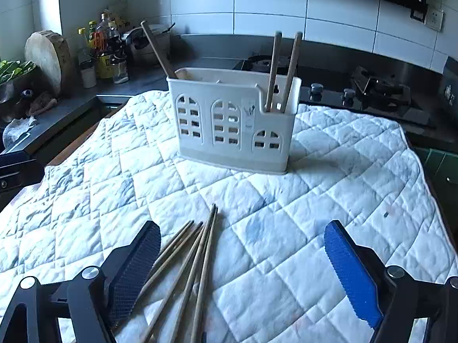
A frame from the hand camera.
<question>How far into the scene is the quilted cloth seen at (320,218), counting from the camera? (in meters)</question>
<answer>0.313</answer>
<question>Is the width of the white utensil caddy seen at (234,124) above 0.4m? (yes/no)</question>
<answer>no</answer>
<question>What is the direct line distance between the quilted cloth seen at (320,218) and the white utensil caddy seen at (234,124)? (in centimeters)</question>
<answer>18.0</answer>
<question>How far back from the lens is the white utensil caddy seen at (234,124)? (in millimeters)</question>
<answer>348</answer>
